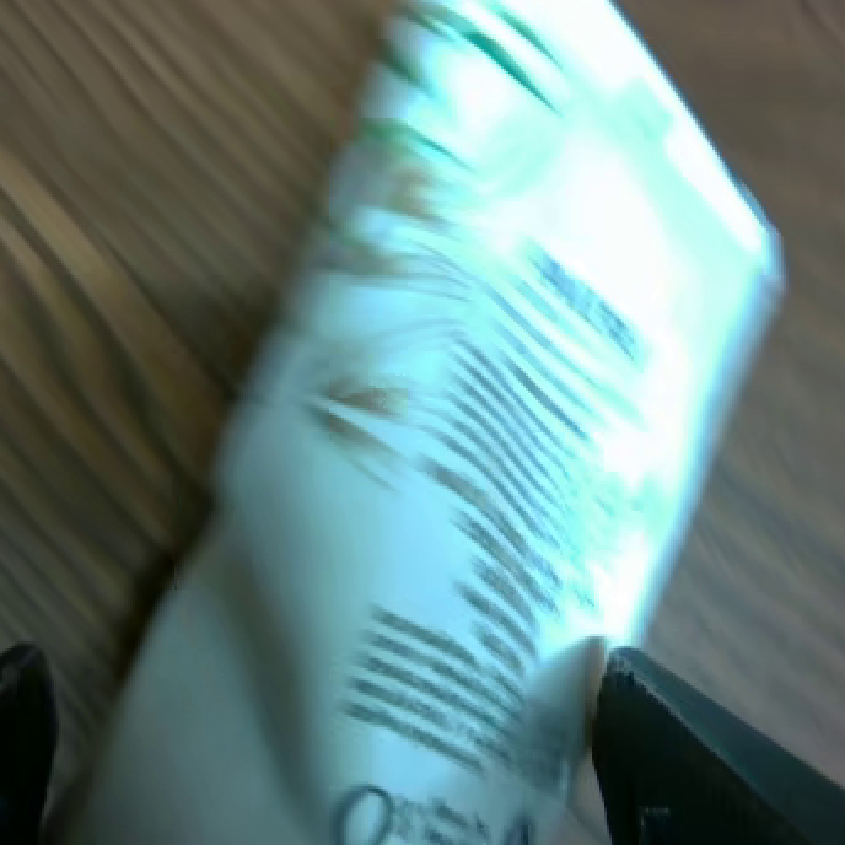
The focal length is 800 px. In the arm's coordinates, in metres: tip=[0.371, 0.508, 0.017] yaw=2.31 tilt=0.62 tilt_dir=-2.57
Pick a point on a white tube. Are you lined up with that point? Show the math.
White tube: pixel (467, 443)
Spot straight below the gripper: (320, 692)
Error right in the image ≈ 0.016 m
Error up in the image ≈ 0.028 m
Image right, in the arm's axes = (cos(yaw), sin(yaw)) = (cos(2.31), sin(2.31)) = (-0.674, 0.739)
Image up, in the arm's axes = (-sin(yaw), cos(yaw)) = (-0.739, -0.674)
Move = error right × image right + error up × image up = 0.016 × (-0.674, 0.739) + 0.028 × (-0.739, -0.674) = (-0.031, -0.007) m
New position = tip + move = (0.371, 0.508) + (-0.031, -0.007) = (0.340, 0.501) m
Distance to move = √((-0.031)² + (-0.007)²) = 0.032 m
Lined up (within 0.02 m)? 0.032 ≥ 0.02, so no
